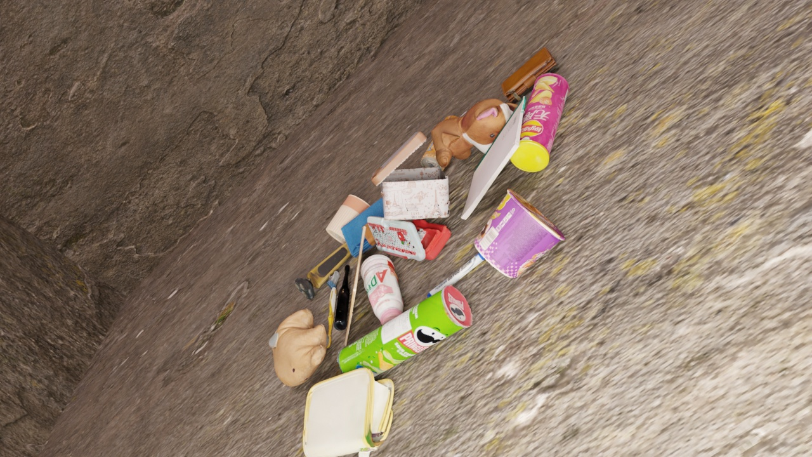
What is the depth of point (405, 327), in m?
0.904
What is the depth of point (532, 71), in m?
1.302
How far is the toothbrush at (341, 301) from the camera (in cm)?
126.6
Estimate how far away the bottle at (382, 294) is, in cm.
109.3
